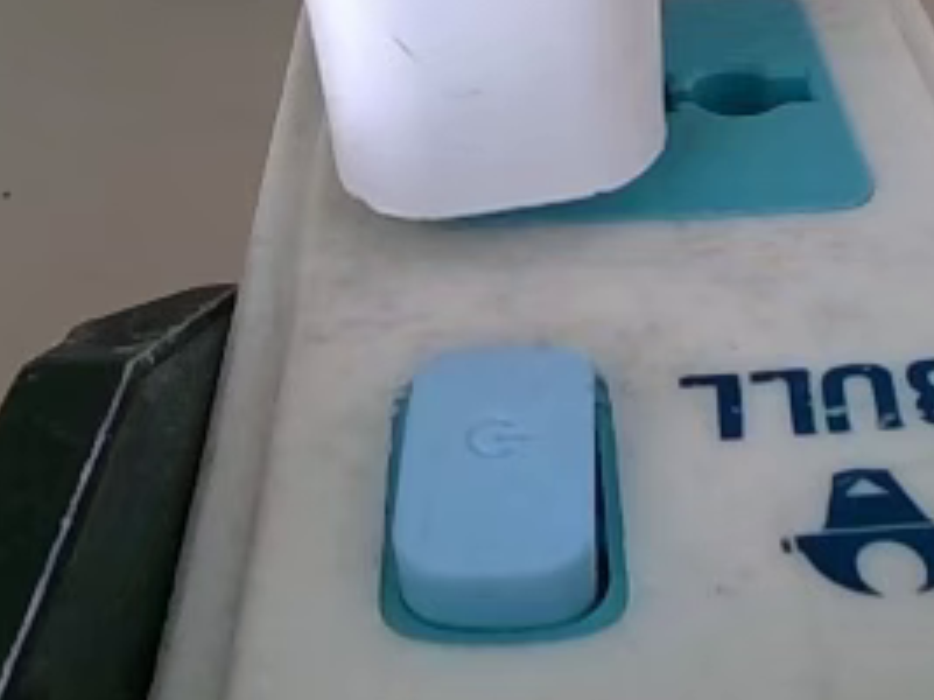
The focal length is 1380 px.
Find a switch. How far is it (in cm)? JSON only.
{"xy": [487, 477], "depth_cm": 7.2}
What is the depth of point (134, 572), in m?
0.070
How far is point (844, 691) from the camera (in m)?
0.065
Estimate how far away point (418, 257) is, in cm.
9.0
